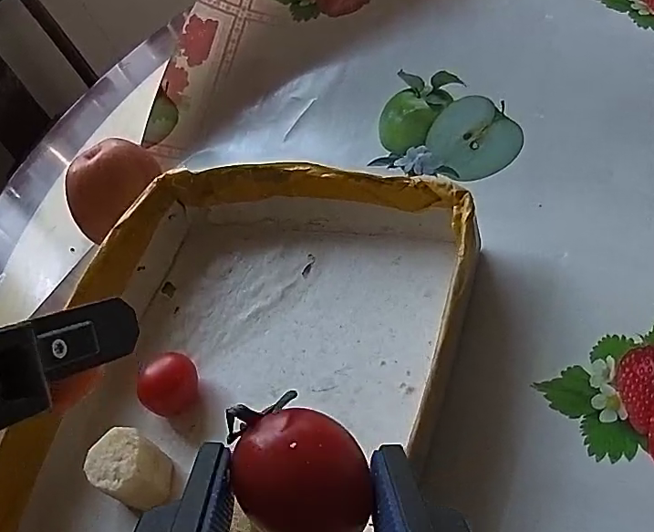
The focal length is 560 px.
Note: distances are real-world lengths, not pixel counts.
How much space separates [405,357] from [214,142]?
23.1 centimetres

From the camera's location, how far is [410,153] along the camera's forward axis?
12.97 inches

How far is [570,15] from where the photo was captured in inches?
12.69

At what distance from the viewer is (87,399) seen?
283 mm

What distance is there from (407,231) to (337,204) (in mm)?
40

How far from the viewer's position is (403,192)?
27.3cm

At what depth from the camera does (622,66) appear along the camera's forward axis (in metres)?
0.29

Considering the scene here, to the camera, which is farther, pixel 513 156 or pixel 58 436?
pixel 513 156

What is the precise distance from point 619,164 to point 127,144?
11.98 inches

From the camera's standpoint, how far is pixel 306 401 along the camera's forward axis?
253 mm

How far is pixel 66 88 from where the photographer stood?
1.12 m

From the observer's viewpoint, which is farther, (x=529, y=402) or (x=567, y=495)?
(x=529, y=402)

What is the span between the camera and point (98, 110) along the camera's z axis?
23.94 inches

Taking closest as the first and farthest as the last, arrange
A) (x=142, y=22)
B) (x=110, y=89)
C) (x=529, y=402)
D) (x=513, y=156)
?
1. (x=529, y=402)
2. (x=513, y=156)
3. (x=110, y=89)
4. (x=142, y=22)

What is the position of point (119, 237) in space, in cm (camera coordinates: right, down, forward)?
(-11.6, -1.7, 30.0)

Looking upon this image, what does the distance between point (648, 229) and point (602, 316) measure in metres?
0.06

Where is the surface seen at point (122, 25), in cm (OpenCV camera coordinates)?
(-47.3, -58.0, 118.4)
